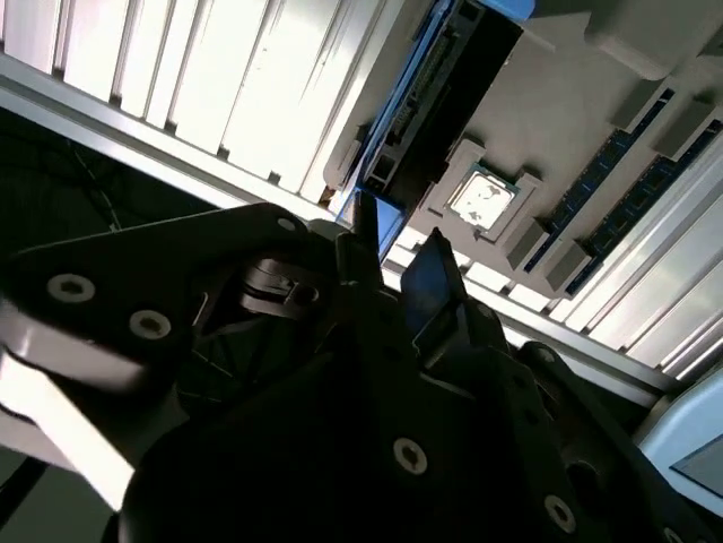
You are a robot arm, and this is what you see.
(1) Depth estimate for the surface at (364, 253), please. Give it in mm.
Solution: 120 mm
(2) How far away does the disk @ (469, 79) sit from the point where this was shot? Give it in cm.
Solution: 14.2 cm
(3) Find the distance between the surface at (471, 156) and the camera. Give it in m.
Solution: 0.289 m
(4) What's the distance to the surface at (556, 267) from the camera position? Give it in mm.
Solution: 327 mm
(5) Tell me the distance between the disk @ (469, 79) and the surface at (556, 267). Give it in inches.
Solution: 8.8 in
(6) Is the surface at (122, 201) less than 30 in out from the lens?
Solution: no
